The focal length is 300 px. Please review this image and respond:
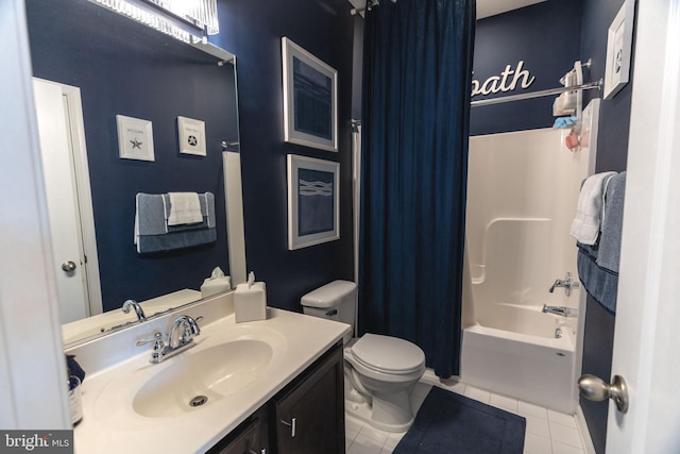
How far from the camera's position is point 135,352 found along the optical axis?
1.03 m

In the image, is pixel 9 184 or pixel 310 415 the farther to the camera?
pixel 310 415

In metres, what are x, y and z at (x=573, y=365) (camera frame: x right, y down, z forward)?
(1.39, 0.82, 1.79)

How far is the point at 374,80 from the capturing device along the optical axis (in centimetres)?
209

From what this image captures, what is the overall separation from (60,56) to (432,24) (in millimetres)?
1895

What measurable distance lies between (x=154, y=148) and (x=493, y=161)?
253 centimetres

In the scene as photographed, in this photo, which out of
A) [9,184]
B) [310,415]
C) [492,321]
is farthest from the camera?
[492,321]

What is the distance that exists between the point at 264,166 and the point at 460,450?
1.82 meters

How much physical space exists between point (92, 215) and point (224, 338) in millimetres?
621

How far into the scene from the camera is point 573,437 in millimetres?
1659

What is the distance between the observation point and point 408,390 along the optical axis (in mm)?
1766

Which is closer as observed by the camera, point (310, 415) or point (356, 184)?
point (310, 415)

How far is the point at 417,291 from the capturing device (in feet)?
6.90

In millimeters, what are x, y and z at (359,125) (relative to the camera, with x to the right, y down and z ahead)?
(150, -771, 2293)

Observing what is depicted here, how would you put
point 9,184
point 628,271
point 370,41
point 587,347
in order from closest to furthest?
point 9,184
point 628,271
point 587,347
point 370,41

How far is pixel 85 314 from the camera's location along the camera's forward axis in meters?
0.94

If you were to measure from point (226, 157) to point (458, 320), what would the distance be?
1.75 meters

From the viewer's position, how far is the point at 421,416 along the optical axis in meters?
1.84

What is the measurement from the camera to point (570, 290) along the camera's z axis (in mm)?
2170

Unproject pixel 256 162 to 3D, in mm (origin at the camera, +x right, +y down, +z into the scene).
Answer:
(-419, -325, 1506)

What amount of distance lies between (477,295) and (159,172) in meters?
2.59

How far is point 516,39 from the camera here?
2508 mm
